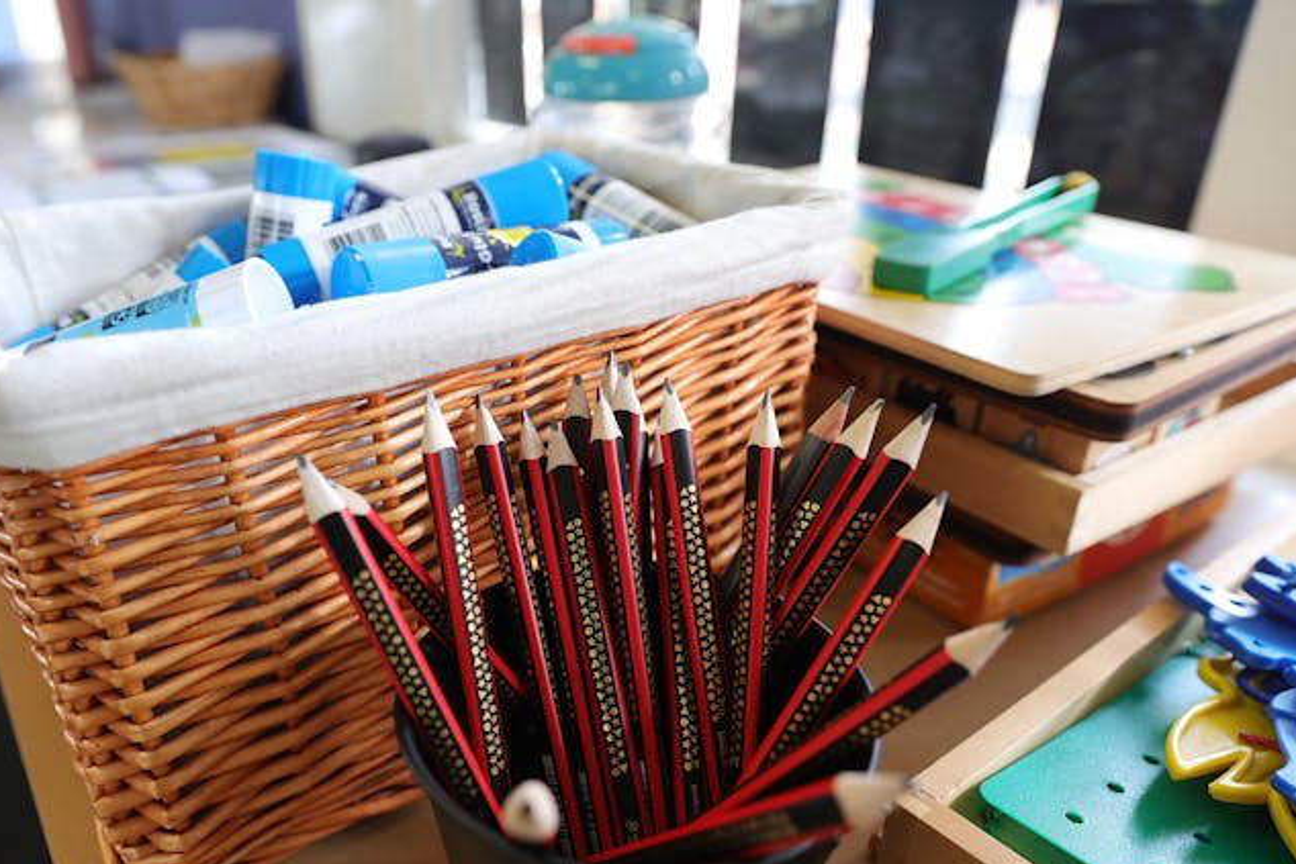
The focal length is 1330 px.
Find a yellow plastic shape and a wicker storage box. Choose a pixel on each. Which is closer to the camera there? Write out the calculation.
Yellow plastic shape: pixel (1225, 740), depth ~ 39.9 cm
Wicker storage box: pixel (240, 570), depth ~ 35.9 cm
Compare the depths: 35.9 < 39.9
Answer: wicker storage box
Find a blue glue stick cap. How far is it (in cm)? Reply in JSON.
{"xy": [385, 266], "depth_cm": 40.4}
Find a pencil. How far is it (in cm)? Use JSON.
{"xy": [524, 607], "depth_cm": 33.8}
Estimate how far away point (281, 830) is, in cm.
40.2
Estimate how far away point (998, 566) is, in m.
0.50
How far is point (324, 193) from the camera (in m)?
0.48
